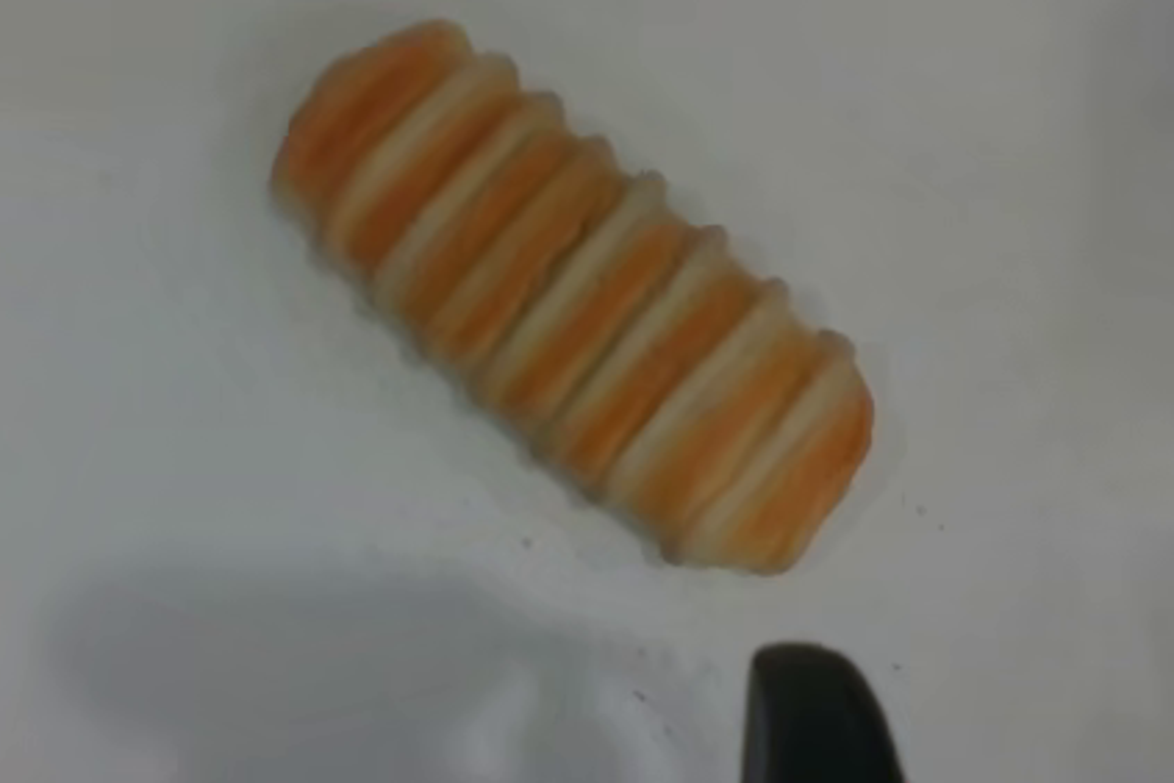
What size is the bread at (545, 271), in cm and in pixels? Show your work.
Physical span ≈ 13.1 cm
Edges: (323, 79), (827, 514)
Span in pixels = √((827 − 323)² + (514 − 79)²) = 666 px
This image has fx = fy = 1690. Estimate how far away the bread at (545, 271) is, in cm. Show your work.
Distance from the camera = focal length × physical span / span in pixels = 1690 × 13.1 / 666 = 33.2 cm
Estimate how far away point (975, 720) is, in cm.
36.1
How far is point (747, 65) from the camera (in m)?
0.392
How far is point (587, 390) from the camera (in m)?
0.328
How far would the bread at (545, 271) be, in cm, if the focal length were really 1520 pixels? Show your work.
Distance from the camera = focal length × physical span / span in pixels = 1520 × 13.1 / 666 = 29.9 cm
